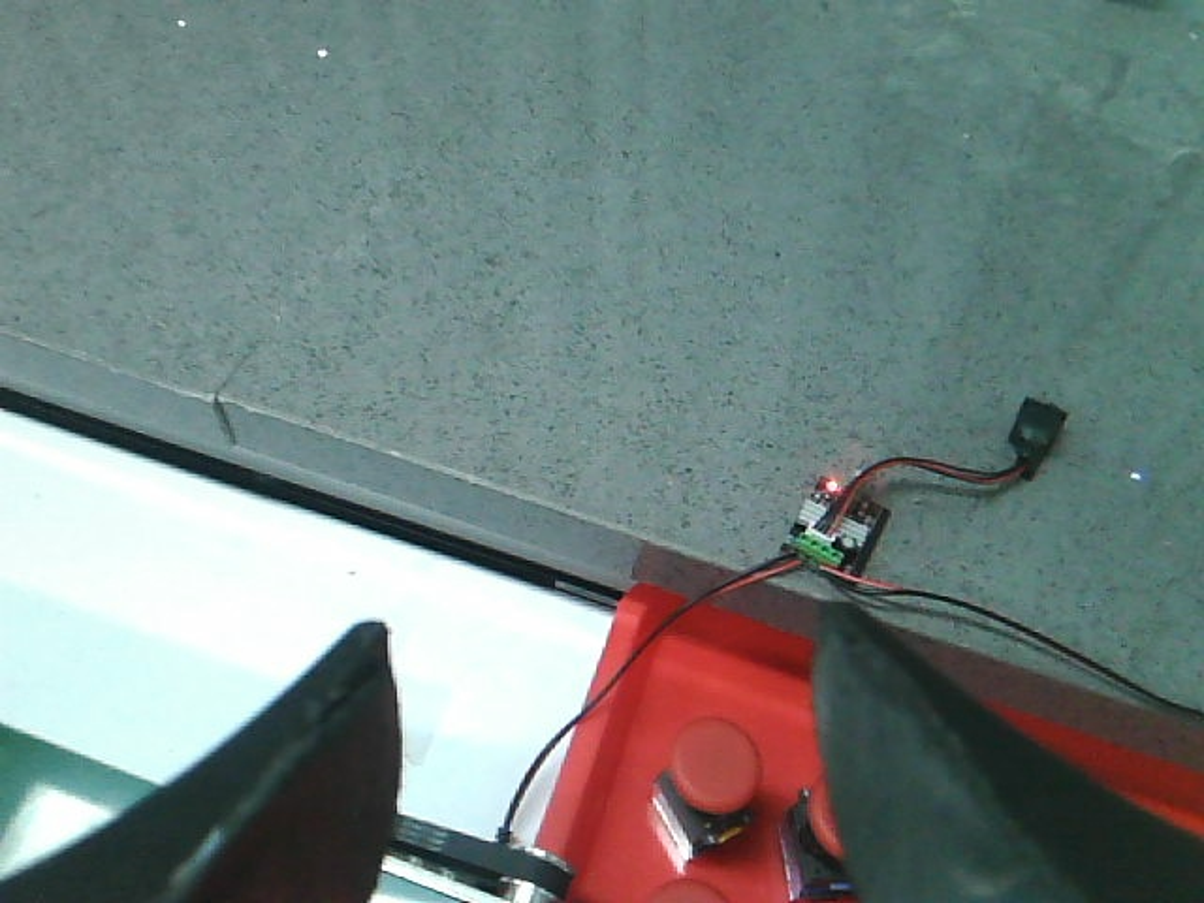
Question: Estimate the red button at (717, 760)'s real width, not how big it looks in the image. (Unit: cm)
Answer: 3.6 cm

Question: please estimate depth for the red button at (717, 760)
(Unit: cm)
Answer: 37.4 cm

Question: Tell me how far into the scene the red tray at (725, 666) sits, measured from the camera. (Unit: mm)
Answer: 481 mm

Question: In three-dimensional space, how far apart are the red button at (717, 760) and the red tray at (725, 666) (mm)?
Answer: 109 mm

